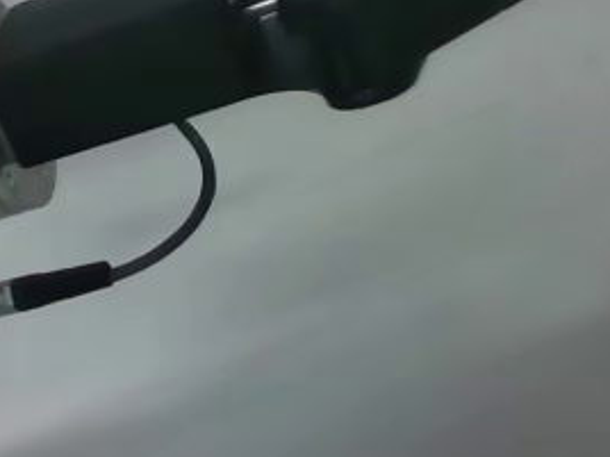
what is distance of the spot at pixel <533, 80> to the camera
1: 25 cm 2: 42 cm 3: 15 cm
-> 2
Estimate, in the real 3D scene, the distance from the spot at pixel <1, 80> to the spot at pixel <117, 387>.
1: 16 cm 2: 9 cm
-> 1
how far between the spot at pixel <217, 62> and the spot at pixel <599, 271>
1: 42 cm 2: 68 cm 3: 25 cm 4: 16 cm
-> 4
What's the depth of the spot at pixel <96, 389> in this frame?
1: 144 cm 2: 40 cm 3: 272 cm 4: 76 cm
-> 2
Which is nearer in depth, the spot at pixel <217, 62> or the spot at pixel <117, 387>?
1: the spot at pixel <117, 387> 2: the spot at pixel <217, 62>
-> 2
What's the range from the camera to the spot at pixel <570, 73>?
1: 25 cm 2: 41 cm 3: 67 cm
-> 2
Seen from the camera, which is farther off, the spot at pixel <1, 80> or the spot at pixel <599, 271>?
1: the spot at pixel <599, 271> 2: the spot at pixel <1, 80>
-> 1
